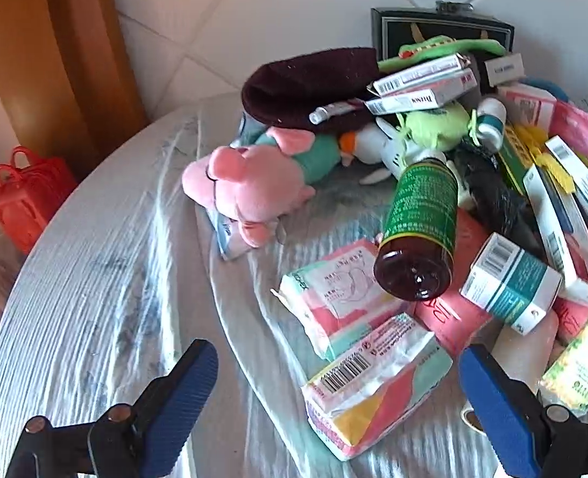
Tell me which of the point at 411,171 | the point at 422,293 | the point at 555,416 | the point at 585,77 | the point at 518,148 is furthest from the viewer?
the point at 585,77

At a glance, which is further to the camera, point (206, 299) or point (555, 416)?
point (206, 299)

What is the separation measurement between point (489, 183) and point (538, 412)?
226 millimetres

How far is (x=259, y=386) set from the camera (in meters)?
0.23

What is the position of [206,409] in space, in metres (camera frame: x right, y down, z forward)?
(-0.069, 0.126, 0.219)

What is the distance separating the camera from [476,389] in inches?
3.36

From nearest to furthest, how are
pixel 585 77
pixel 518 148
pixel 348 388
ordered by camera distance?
pixel 348 388
pixel 518 148
pixel 585 77

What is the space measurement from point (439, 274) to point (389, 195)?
20.0cm

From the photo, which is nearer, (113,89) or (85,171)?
(113,89)

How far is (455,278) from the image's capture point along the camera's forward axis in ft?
0.68

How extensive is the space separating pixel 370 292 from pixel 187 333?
0.16 metres

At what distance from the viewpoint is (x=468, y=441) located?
16.9cm

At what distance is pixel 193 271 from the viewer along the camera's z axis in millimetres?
314

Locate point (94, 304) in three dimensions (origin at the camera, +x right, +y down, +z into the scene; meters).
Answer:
(-0.224, 0.069, 0.314)

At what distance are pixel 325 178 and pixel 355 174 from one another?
0.122ft

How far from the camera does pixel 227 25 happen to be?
60.8 cm

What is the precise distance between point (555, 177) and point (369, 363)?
225 mm

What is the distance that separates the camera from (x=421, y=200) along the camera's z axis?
204 mm

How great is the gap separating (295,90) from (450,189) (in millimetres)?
198

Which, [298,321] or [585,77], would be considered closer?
[298,321]

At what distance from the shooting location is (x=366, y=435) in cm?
12.9

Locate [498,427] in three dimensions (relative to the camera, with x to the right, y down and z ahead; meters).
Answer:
(0.055, 0.052, 0.067)

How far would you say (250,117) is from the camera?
0.33 meters
